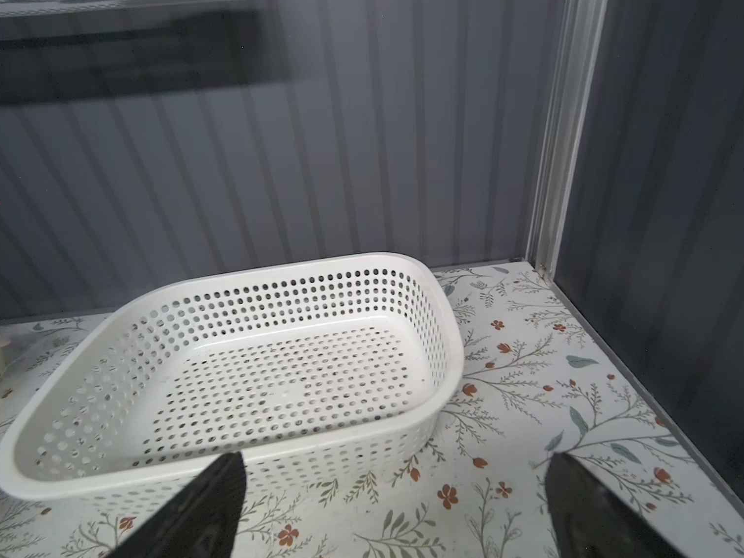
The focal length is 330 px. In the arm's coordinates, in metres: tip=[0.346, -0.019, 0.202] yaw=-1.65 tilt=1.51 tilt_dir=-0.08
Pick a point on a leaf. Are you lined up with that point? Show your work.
Leaf: pixel (578, 361)
Spot straight below the gripper: below the image
Error right in the image ≈ 0.188 m
Error up in the image ≈ 0.222 m
Image right, in the arm's axes = (cos(yaw), sin(yaw)) = (cos(-1.65), sin(-1.65)) = (-0.079, -0.997)
Image up, in the arm's axes = (-sin(yaw), cos(yaw)) = (0.997, -0.079)
Move = error right × image right + error up × image up = 0.188 × (-0.079, -0.997) + 0.222 × (0.997, -0.079) = (0.206, -0.205) m
New position = tip + move = (0.346, -0.019) + (0.206, -0.205) = (0.552, -0.224) m
Distance to move = √(0.206² + (-0.205)²) = 0.291 m
Lined up (within 0.02 m)? 0.291 ≥ 0.02, so no
